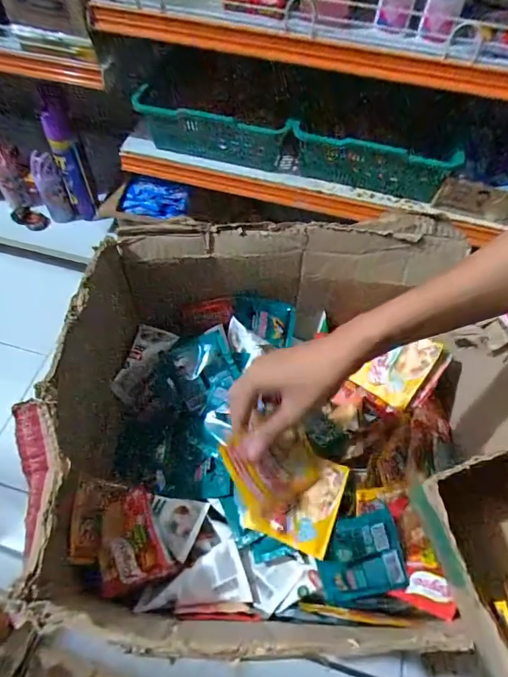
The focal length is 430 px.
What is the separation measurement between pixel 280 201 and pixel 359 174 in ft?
0.521

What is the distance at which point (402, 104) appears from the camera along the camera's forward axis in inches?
26.33

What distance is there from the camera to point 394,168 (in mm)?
775

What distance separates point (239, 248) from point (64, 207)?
793mm

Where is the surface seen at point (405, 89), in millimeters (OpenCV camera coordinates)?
(230, -378, 653)

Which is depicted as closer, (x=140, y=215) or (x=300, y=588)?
(x=300, y=588)

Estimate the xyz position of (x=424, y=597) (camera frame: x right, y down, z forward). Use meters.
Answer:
(0.162, 0.246, 0.408)

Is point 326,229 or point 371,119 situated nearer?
point 326,229

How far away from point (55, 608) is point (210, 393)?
263 millimetres

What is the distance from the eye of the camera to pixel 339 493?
16.16 inches

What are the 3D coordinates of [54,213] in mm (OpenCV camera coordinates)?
(-511, -320, 1099)

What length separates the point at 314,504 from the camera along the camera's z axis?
411 mm

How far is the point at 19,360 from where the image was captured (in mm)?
1030

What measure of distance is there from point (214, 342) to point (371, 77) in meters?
0.468

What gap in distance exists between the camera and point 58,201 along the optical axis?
1.057 meters

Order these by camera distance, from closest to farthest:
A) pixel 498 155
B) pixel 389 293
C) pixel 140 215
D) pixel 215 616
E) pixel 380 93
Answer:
pixel 215 616
pixel 389 293
pixel 380 93
pixel 498 155
pixel 140 215

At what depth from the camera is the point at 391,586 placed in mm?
409

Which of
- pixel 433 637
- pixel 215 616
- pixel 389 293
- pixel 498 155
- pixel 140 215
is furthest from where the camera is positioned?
pixel 140 215

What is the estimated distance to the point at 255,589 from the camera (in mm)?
419

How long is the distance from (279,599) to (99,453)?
0.796ft

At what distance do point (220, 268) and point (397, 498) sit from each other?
0.309m

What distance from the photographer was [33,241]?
1.085m
